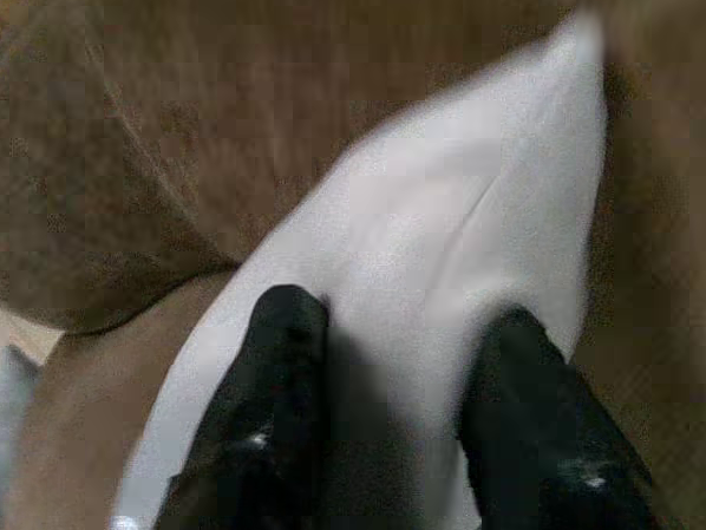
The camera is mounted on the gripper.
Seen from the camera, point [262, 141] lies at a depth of 36.9 cm.
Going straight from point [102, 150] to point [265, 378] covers 49.0 cm.
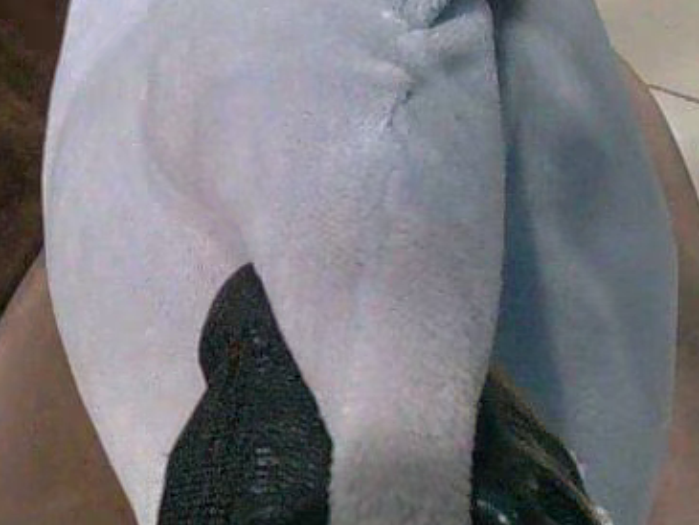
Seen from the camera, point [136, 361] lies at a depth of 12.2 cm.
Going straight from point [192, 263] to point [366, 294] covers 5.0 cm.
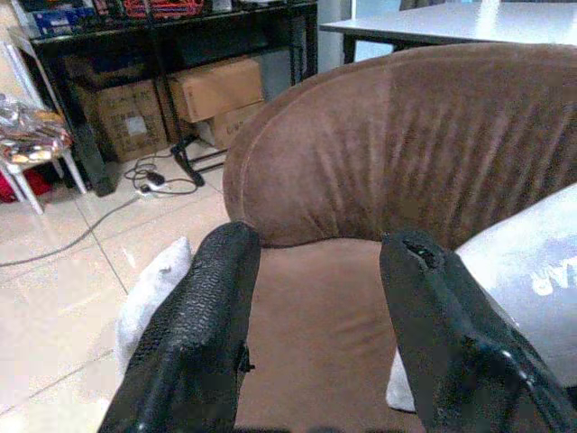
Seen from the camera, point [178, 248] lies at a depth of 78.6 cm.
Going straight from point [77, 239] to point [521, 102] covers 154.2 cm.
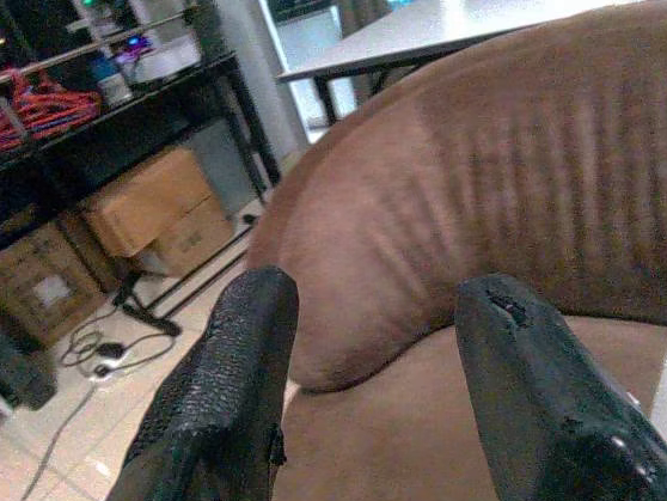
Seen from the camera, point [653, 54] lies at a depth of 56.0 cm.
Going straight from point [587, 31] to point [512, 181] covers 20.7 cm.
